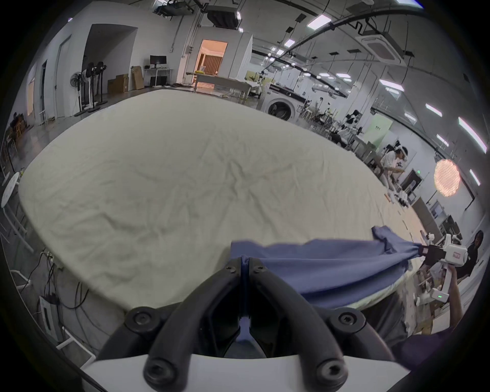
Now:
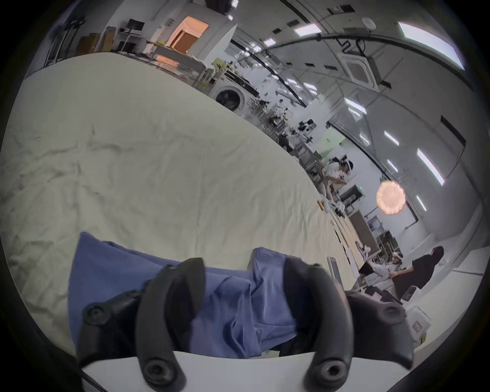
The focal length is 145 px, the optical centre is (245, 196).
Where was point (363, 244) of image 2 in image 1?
[427, 232]
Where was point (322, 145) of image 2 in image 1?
[373, 134]
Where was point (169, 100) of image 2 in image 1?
[259, 130]
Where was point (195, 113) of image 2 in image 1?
[281, 137]
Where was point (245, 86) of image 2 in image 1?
[291, 95]
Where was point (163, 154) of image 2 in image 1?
[292, 178]
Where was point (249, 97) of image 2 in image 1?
[298, 104]
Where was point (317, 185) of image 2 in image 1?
[379, 178]
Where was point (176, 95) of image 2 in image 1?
[257, 123]
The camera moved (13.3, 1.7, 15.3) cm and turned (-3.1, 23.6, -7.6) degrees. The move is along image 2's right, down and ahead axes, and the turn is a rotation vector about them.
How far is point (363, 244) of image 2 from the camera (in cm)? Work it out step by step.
In image 1: (427, 232)
Lens distortion: too large to triangulate
Depth by eye ≈ 240.4 cm
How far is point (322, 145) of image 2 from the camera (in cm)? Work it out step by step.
In image 1: (373, 134)
Lens distortion: too large to triangulate
Depth by eye ≈ 509.3 cm
